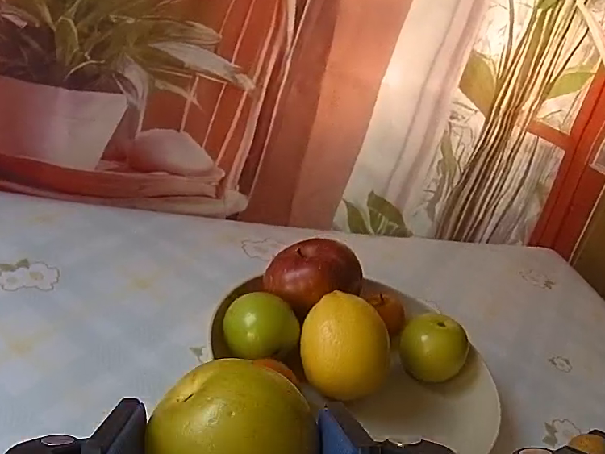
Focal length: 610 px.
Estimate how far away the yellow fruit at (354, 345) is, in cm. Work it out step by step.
Physical span ≈ 5.2 cm
Endpoints: (300, 345), (389, 345)
Span in the image = 389 - 300 = 89 px
Distance from the camera = focal length * physical span / span in the image = 610 * 5.2 / 89 = 35.6 cm
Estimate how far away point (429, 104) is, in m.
0.620
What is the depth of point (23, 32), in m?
0.505
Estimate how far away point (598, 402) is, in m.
0.421
